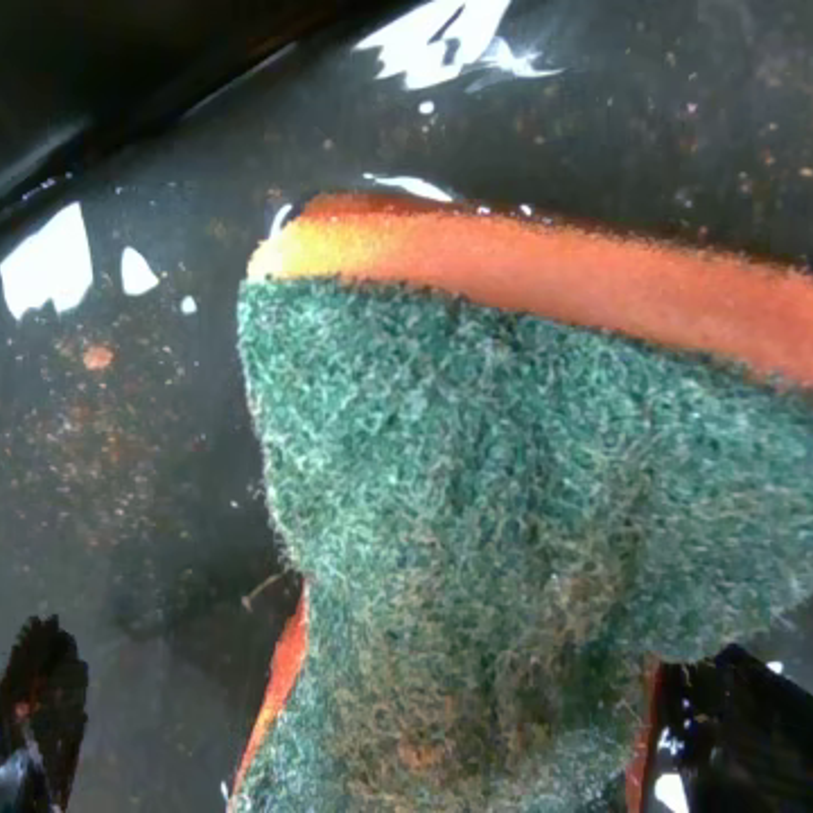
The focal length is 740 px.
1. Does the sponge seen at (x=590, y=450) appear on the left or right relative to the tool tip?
right
